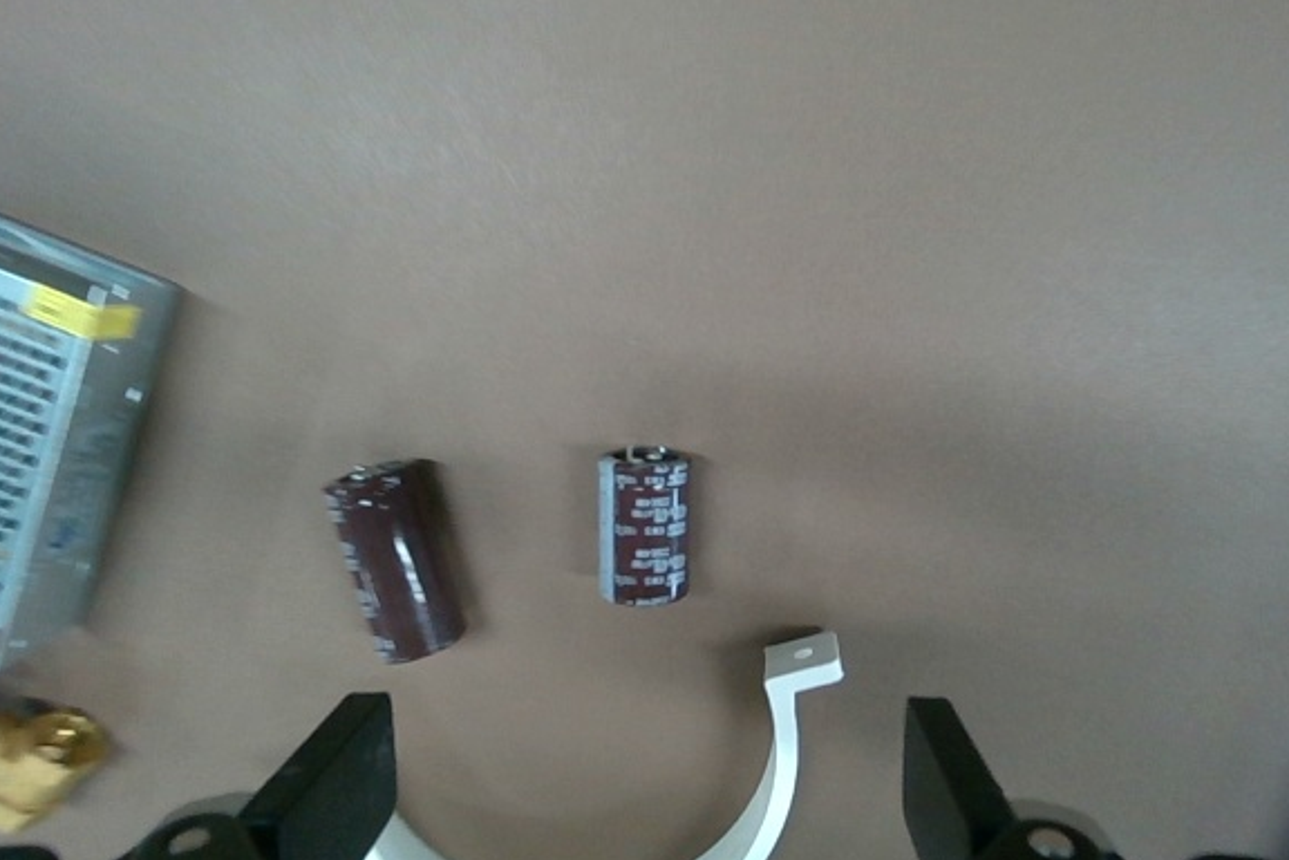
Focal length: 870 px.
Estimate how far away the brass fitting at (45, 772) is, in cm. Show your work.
Actual span ≈ 3.7 cm
Edges: (45, 704), (45, 814)
Apparent span = 814 - 704 = 110 px
Depth = focal length * actual span / apparent span = 870 * 3.7 / 110 = 29.3 cm
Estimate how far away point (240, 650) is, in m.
0.307
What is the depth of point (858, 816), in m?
0.316
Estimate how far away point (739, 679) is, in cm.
30.8
